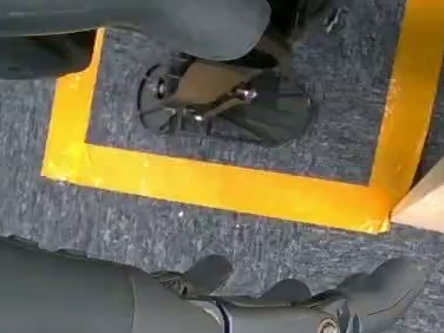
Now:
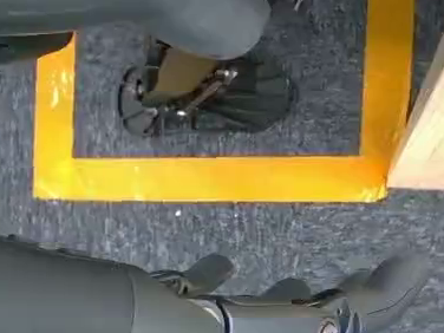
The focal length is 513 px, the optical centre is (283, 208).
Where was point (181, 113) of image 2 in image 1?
[198, 118]
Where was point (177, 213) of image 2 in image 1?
[180, 214]
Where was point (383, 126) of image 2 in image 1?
[396, 161]
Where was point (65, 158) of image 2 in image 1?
[77, 142]
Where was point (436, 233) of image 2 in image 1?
[432, 274]
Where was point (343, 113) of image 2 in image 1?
[358, 141]
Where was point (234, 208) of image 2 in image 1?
[237, 218]
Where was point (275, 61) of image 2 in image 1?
[299, 80]
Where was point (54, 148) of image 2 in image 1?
[69, 129]
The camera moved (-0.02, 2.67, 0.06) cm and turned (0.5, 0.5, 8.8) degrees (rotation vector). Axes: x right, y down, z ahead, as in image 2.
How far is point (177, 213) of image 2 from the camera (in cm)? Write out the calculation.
Match in image 1: (180, 214)
Lens distortion: small
With the camera's turn undone = (180, 214) rotated by (-0.5, -0.5, -8.8) degrees = (178, 235)
Parallax in y = 235 - 213 = 22 px
Pixels from centre = 235 - 208 = 27 px
Depth = (focal length · move down - pixels from centre · move ahead) / parallax = (513 · 2.67 - 27 · 0.06) / 22 = (1369.71 - 1.62) / 22 = 1368.09 / 22 = 62.2 cm
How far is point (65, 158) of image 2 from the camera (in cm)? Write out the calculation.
Match in image 1: (77, 142)
Lens distortion: small
With the camera's turn undone = (77, 142) rotated by (-0.5, -0.5, -8.8) degrees = (65, 179)
Parallax in y = 179 - 158 = 21 px
Pixels from centre = 179 - 208 = -29 px
Depth = (focal length · move down - pixels from centre · move ahead) / parallax = (513 · 2.67 - (-29) · 0.06) / 21 = (1369.71 - (-1.74)) / 21 = 1371.45 / 21 = 65.3 cm
